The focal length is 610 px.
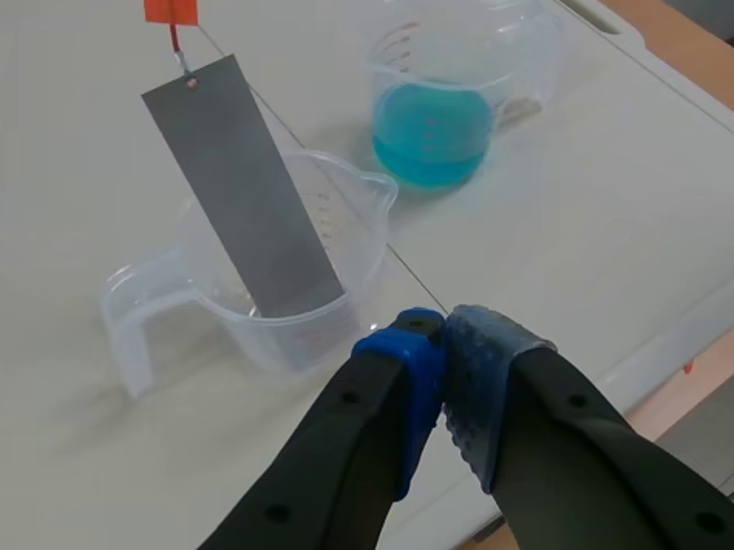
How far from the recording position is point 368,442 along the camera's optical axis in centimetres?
8.6

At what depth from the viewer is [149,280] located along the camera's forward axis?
0.270 metres

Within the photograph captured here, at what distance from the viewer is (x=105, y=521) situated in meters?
0.283

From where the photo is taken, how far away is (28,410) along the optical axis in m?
0.316

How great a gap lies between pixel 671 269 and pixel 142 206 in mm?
327

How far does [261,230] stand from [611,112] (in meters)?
0.277

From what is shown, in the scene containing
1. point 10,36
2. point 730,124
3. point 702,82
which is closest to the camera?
point 730,124

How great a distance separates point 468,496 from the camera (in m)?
0.287

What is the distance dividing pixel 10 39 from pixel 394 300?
37.1 cm

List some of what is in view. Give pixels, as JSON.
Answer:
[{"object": "metal plate", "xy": [243, 189]}, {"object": "empty beaker", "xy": [354, 227]}]

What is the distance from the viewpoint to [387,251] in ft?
1.207

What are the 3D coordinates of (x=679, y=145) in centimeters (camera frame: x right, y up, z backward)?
(21.3, 8.8, -41.2)

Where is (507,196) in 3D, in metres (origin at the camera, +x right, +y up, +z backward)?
(0.090, 0.050, -0.390)

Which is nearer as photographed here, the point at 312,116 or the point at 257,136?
the point at 257,136

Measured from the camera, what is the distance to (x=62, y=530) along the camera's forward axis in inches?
11.06

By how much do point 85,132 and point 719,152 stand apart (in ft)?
1.416

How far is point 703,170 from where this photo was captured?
399mm

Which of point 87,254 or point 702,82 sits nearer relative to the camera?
point 87,254
